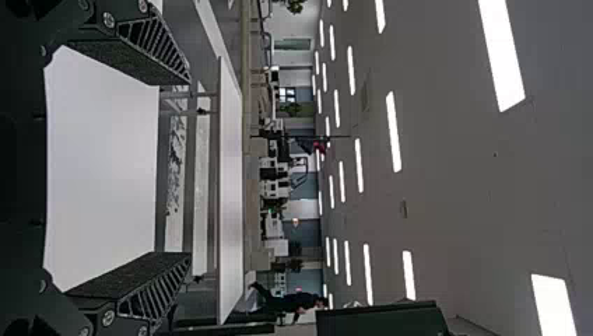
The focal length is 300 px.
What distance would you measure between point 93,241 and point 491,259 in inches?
113.65

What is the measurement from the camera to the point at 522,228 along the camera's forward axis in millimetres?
2168

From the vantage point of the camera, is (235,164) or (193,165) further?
(193,165)

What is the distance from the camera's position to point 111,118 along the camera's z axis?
20.05 inches

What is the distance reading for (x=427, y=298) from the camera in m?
3.744

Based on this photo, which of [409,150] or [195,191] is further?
[409,150]

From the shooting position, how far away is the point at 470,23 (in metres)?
2.720

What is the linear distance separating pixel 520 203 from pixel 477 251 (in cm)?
72.6

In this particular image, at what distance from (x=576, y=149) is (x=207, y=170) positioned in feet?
11.568

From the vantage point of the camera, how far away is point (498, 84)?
2354 mm

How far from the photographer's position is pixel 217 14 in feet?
16.741

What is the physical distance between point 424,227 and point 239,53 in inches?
224.31

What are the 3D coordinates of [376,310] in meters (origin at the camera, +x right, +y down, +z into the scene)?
(0.431, 0.818, 1.723)

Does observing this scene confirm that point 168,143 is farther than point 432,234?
No

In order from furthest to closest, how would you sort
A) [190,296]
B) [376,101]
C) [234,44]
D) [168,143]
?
[234,44], [376,101], [190,296], [168,143]

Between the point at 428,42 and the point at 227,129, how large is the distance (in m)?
3.062

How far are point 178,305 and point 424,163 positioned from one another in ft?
10.197

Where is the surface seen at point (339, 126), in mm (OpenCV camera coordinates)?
(1163, -1227, 9337)

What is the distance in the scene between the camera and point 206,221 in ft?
12.149

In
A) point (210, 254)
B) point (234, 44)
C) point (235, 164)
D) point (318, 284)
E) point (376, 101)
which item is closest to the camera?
point (235, 164)

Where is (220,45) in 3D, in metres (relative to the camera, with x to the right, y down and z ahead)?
(-1.318, -1.973, 4.928)

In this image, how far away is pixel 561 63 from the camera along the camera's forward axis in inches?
71.49

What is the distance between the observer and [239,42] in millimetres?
7287
